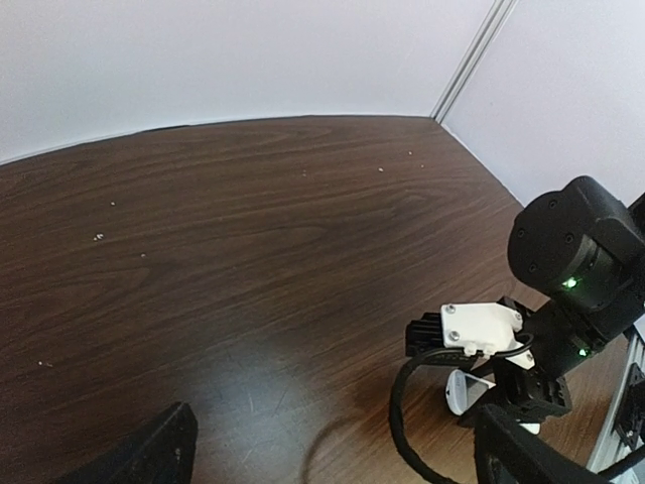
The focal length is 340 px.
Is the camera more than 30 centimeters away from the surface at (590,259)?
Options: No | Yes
No
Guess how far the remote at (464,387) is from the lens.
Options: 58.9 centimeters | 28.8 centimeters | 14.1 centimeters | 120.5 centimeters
28.8 centimeters
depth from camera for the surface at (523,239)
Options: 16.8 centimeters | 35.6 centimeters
16.8 centimeters
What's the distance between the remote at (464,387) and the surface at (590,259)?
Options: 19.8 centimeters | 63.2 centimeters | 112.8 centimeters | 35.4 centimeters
19.8 centimeters
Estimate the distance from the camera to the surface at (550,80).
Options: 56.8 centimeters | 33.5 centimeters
56.8 centimeters
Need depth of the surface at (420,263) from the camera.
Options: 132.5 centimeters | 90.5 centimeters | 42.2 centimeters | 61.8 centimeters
42.2 centimeters
